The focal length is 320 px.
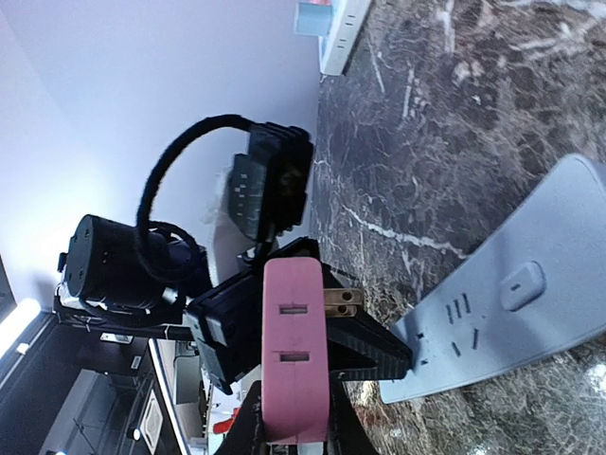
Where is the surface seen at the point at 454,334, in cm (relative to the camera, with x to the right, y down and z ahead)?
(6.2, 4.1, 11.1)

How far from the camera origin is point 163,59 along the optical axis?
1.952 ft

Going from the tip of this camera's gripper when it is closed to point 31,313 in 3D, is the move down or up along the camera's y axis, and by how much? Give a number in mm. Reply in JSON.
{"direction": "down", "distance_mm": 184}

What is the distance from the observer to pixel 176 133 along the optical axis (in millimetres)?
658

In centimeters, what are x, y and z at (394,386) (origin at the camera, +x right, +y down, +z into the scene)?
(5.6, 8.9, 16.2)

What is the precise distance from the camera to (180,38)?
0.583 meters

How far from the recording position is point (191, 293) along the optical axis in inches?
8.12

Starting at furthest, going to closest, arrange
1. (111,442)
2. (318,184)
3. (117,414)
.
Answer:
(117,414)
(111,442)
(318,184)

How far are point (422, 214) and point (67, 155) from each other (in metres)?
0.784

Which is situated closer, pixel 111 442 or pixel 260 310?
pixel 260 310

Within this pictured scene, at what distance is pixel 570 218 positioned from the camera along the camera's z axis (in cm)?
6.0

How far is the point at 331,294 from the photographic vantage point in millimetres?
162

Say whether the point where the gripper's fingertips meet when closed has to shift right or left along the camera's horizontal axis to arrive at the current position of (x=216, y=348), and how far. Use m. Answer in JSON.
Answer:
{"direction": "left", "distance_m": 0.040}

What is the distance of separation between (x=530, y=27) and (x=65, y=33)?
2.809 feet

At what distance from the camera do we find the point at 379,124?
0.276 metres

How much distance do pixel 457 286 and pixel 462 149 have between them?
7.9 centimetres

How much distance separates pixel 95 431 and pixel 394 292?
4498 mm

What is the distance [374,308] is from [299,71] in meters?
0.530

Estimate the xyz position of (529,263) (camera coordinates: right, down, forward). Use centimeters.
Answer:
(6.5, 1.0, 7.3)

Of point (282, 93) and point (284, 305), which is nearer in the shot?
point (284, 305)

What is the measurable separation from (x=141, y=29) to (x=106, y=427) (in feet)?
15.057

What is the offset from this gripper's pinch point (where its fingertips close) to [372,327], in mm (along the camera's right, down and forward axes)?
(38, -4, 56)

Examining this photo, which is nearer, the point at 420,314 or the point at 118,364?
the point at 420,314

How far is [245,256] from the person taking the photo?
18.8 cm

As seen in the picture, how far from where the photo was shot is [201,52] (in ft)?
1.964

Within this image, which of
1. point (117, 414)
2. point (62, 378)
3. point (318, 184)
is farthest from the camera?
point (117, 414)

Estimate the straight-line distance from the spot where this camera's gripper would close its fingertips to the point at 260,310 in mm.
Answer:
73
